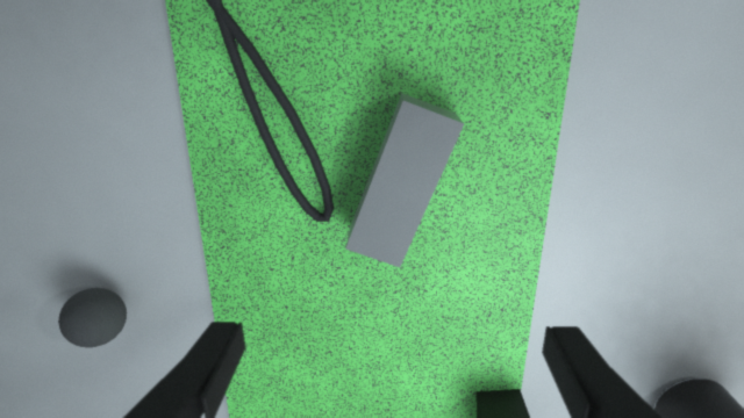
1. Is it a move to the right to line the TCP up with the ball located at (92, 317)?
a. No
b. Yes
a
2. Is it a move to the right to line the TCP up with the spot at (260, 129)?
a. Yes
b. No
b
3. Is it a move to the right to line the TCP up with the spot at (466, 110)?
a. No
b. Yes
b
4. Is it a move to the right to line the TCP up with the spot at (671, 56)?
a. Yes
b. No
a
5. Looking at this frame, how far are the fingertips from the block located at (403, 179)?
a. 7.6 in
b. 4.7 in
b
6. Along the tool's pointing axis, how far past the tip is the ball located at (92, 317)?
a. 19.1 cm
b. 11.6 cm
b
